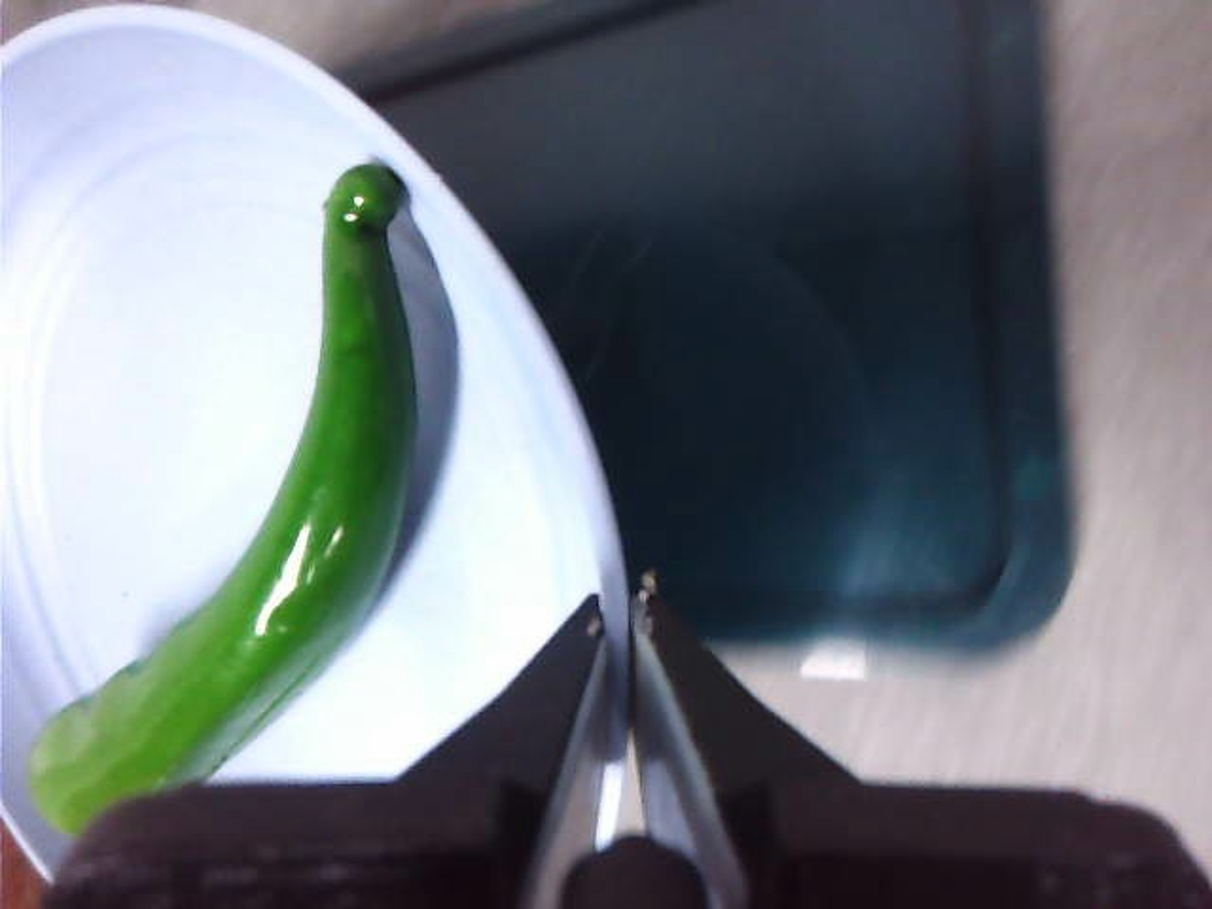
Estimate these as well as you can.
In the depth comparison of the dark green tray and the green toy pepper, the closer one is the green toy pepper.
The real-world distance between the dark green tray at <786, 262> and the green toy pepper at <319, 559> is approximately 4.8 inches.
